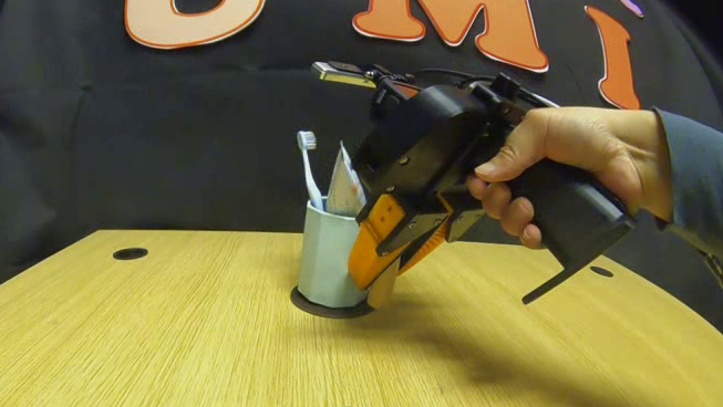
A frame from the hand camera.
Say whether the surface at (152, 20) is located less than 90 cm from the camera that shot this.
=> Yes.
Is the surface at (255, 61) more than 20 cm from where the picture was taken?
=> Yes.
I'd like the distance from the camera to the surface at (51, 228). Report lengths in cm. Tell me briefly.
=> The surface at (51, 228) sits 48.0 cm from the camera.
What is the depth value of the surface at (241, 125) (cm)? Use a full sentence.
=> The surface at (241, 125) has a depth from the camera of 54.2 cm.
closer one? the surface at (111, 345) / the surface at (419, 60)
Use a full sentence.
=> Depth-wise, of the surface at (111, 345) and the surface at (419, 60), the nearer is the surface at (111, 345).
Determine whether the surface at (394, 65) is positioned at a distance of less than 30 cm from the camera.
=> No.
